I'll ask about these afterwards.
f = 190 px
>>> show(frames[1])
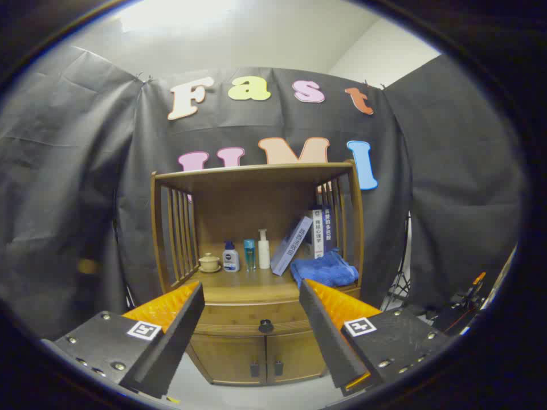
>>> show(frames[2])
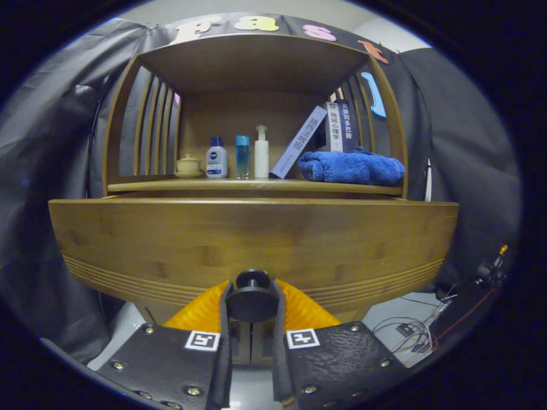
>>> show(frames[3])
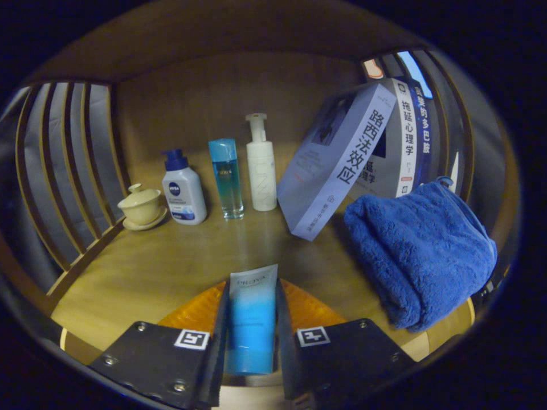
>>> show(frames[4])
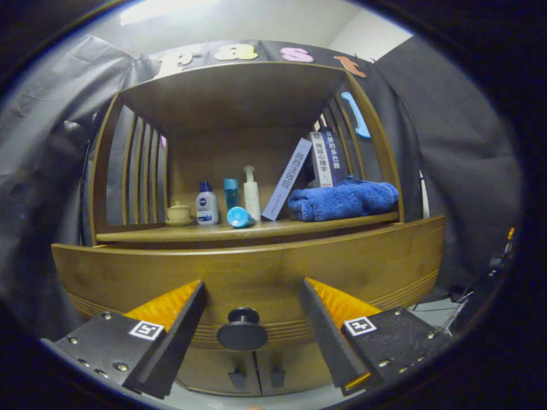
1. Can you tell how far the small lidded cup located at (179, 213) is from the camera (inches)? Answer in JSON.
{"answer_in": 18.8}
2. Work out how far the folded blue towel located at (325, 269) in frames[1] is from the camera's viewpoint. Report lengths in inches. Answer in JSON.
{"answer_in": 19.3}
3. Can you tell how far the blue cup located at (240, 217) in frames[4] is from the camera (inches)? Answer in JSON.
{"answer_in": 10.6}
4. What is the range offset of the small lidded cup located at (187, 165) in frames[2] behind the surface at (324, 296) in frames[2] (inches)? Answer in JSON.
{"answer_in": 13.2}
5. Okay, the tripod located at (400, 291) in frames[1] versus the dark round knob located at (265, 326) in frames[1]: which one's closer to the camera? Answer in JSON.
{"answer": "dark round knob"}
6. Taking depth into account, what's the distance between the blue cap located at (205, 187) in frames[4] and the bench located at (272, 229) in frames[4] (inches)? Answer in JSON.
{"answer_in": 13.6}
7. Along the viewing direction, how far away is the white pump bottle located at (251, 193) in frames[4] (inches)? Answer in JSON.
{"answer_in": 21.5}
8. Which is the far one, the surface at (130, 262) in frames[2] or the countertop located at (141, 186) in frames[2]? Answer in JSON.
{"answer": "countertop located at (141, 186) in frames[2]"}
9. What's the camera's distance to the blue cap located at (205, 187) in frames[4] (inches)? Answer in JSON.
{"answer_in": 20.2}
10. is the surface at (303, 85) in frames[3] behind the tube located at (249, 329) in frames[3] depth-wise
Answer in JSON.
{"answer": true}
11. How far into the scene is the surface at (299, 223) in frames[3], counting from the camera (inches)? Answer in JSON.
{"answer_in": 8.7}
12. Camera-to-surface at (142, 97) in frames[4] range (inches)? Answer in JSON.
{"answer_in": 11.8}
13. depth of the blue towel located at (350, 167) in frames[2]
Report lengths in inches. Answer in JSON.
{"answer_in": 10.7}
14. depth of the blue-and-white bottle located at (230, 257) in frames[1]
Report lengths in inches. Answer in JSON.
{"answer_in": 26.8}
